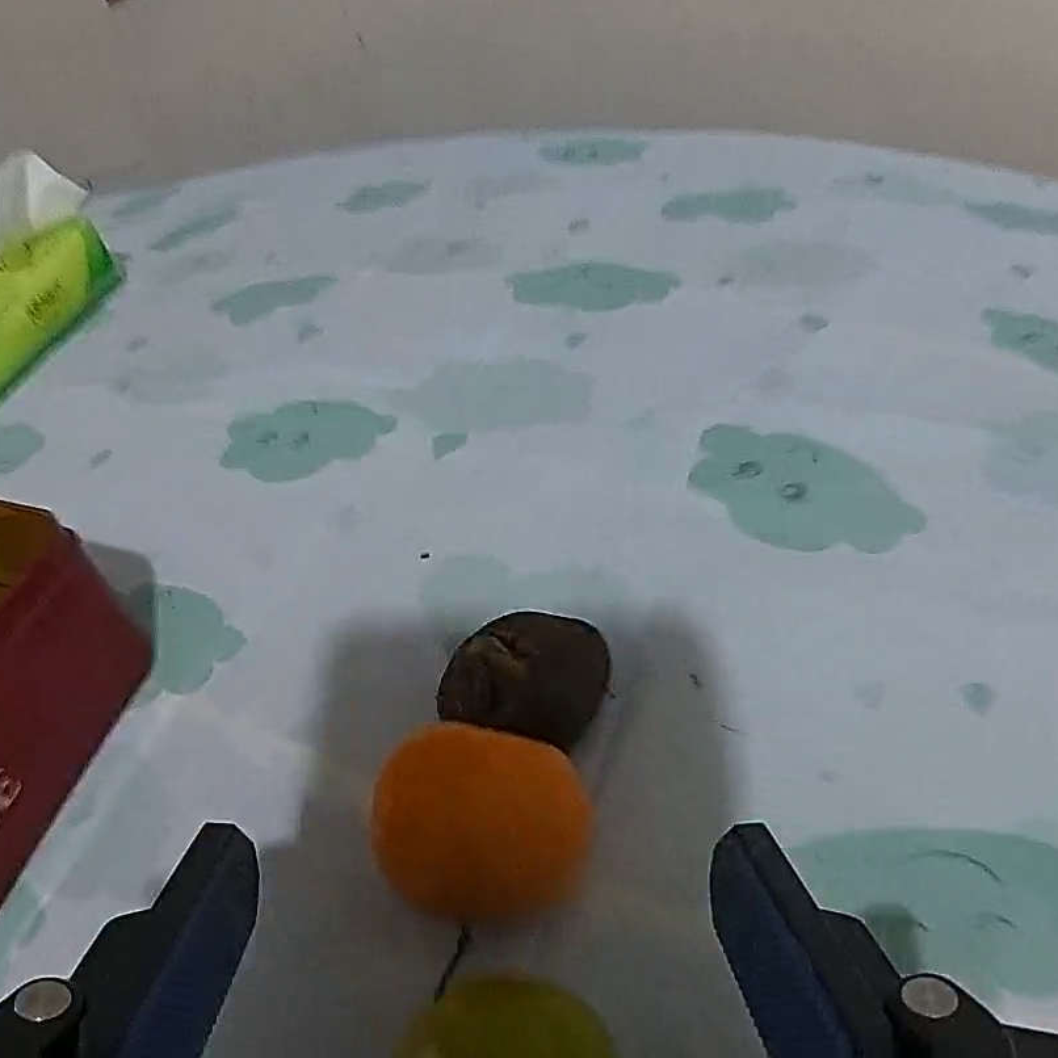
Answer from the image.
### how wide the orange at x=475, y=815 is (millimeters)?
~37 mm

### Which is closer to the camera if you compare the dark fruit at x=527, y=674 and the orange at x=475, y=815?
The orange

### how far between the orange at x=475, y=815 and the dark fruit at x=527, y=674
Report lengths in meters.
~0.041 m

